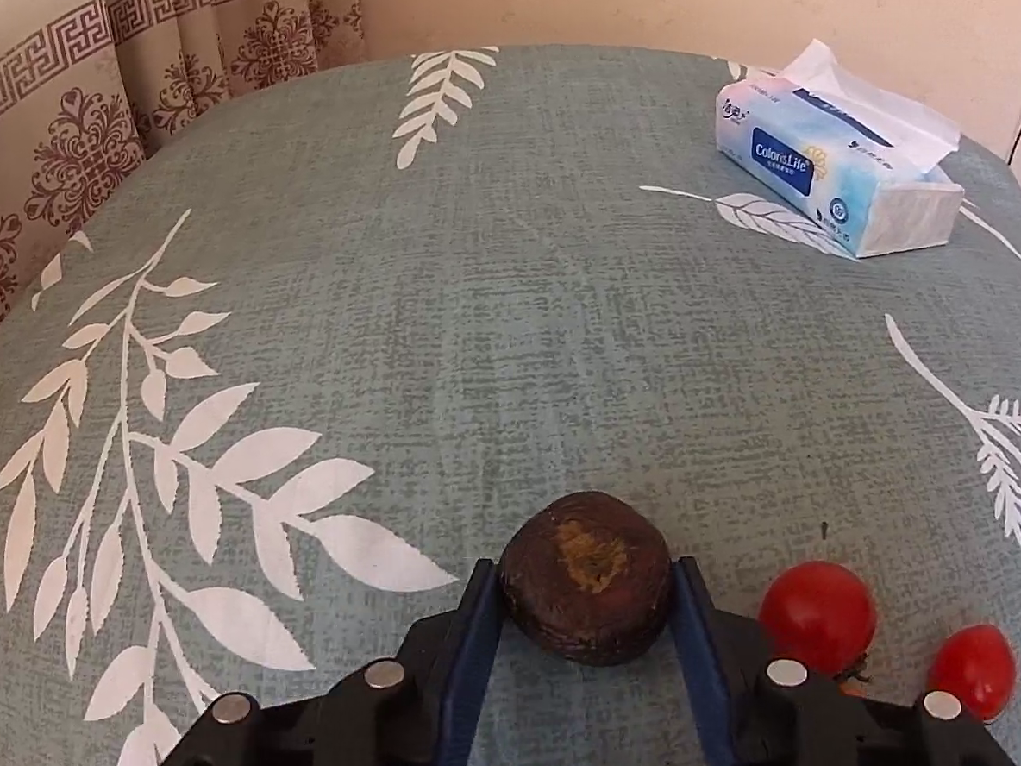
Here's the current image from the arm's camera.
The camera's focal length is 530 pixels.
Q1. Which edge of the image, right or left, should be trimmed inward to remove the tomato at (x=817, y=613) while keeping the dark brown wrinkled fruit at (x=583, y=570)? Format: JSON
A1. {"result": "right"}

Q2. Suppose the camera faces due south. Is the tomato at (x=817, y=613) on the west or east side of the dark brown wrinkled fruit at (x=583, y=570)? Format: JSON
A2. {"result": "west"}

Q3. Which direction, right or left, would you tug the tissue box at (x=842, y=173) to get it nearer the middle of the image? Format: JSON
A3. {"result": "left"}

